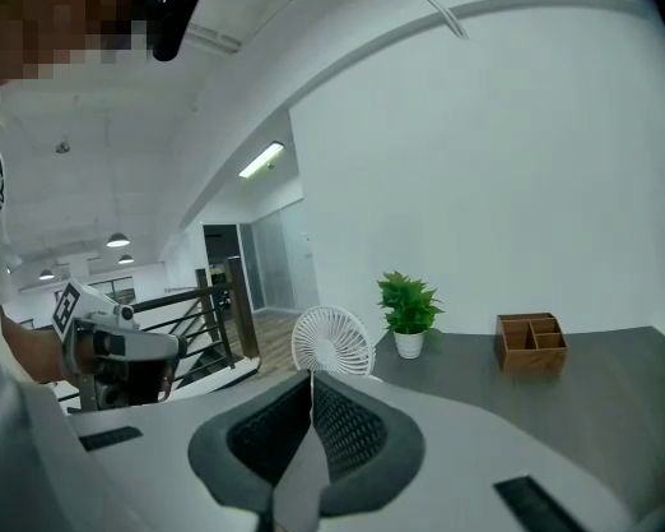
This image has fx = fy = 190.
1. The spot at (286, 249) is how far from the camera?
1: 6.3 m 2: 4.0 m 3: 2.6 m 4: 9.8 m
2
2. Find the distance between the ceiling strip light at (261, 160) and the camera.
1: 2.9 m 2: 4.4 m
1
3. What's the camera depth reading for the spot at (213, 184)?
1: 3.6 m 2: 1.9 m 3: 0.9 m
2
